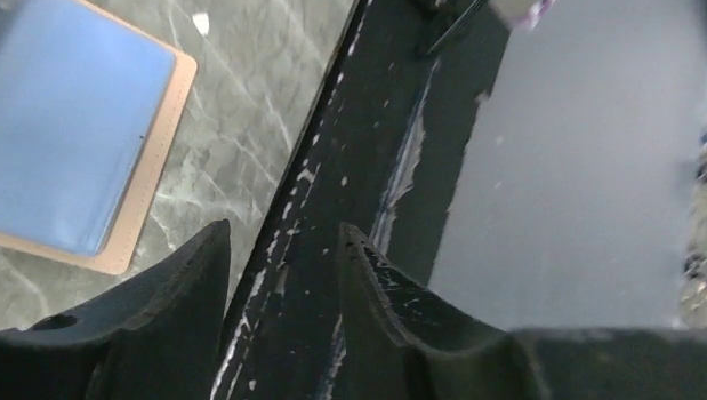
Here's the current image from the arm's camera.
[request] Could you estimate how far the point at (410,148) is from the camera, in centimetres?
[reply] 31.2
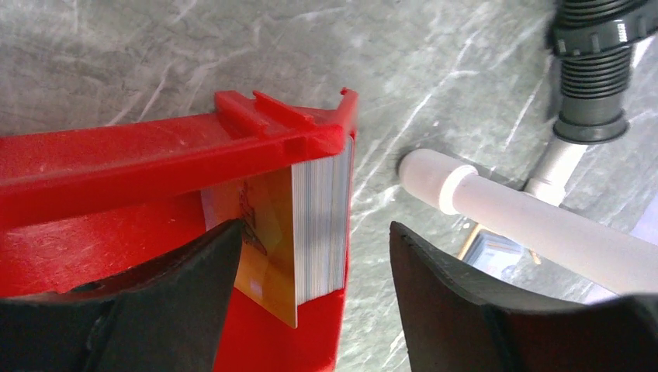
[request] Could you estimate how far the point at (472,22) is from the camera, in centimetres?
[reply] 22.1
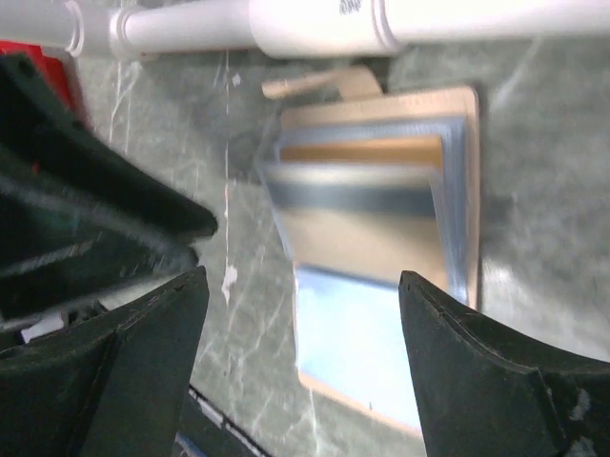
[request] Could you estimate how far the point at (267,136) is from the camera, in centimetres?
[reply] 23.3
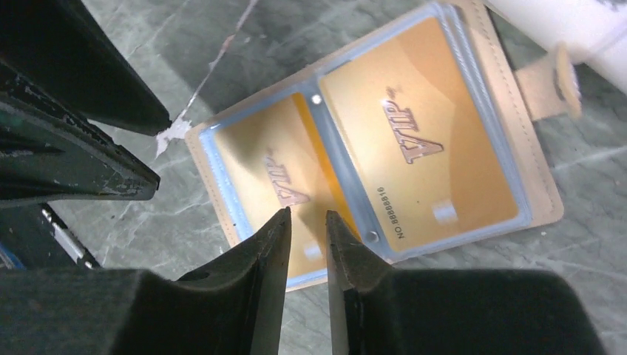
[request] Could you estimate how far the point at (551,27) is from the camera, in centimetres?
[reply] 10.3
